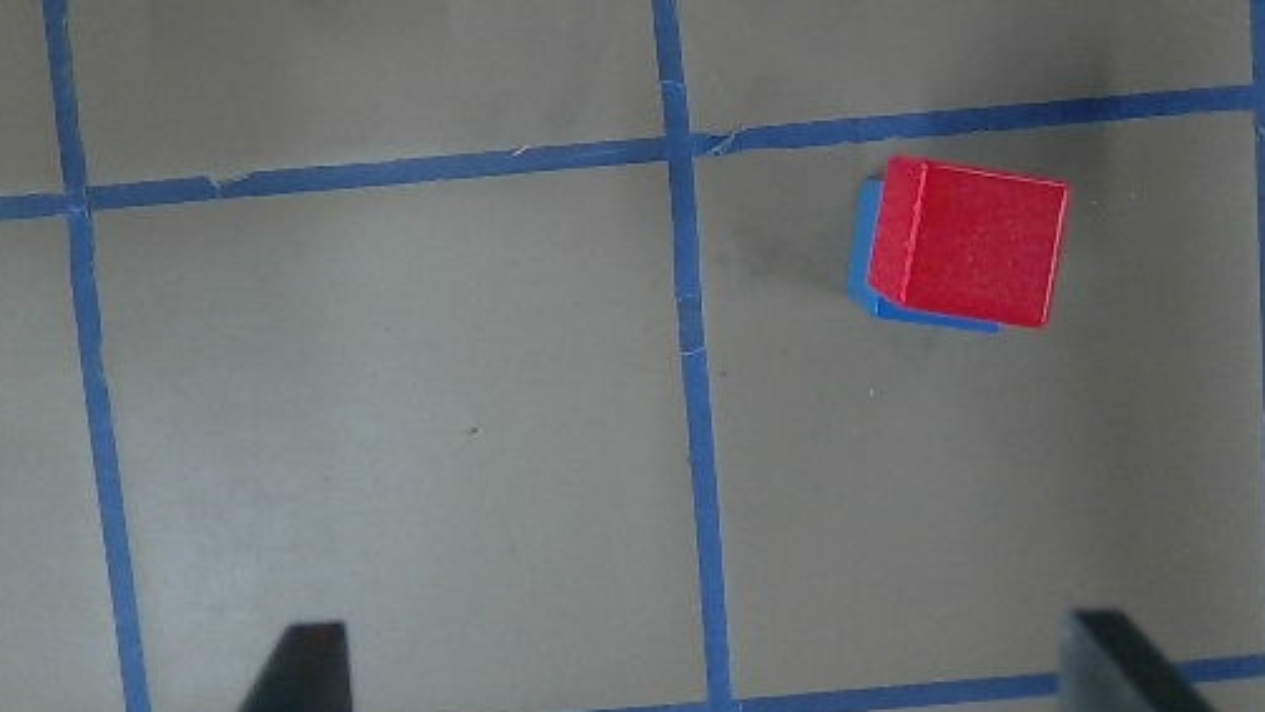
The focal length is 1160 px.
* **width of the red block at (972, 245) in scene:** 60 mm
